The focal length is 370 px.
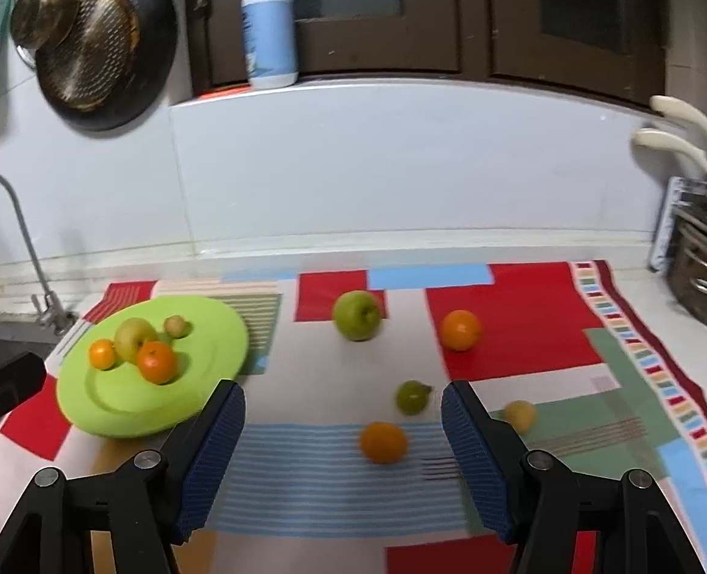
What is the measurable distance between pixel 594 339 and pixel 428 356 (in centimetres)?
19.7

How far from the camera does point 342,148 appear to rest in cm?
42.2

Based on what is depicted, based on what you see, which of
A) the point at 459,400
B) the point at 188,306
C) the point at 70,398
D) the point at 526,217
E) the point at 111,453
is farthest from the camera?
the point at 526,217

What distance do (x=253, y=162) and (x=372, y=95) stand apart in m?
0.163

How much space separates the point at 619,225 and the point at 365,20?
1.572 feet

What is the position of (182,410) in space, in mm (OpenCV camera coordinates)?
(-145, 106, 282)

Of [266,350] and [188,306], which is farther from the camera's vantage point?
[188,306]

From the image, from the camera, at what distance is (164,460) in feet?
0.228

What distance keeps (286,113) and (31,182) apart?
0.428m

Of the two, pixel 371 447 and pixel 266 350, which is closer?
pixel 371 447

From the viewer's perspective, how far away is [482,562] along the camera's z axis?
180mm

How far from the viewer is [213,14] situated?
0.376 m

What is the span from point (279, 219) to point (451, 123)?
246 mm

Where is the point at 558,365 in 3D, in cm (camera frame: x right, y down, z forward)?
(20.6, 7.9, 33.0)

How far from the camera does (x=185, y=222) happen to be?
0.463 metres

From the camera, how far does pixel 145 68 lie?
0.324m

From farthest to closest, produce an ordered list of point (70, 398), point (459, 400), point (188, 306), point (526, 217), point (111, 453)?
point (526, 217), point (188, 306), point (70, 398), point (111, 453), point (459, 400)

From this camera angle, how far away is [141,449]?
10.12 inches

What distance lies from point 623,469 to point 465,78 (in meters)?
0.485

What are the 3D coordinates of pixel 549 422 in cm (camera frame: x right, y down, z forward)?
(16.8, 11.6, 27.3)

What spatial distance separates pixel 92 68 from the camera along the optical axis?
30.3 centimetres

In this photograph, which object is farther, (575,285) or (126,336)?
(575,285)

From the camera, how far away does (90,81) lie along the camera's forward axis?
0.312m
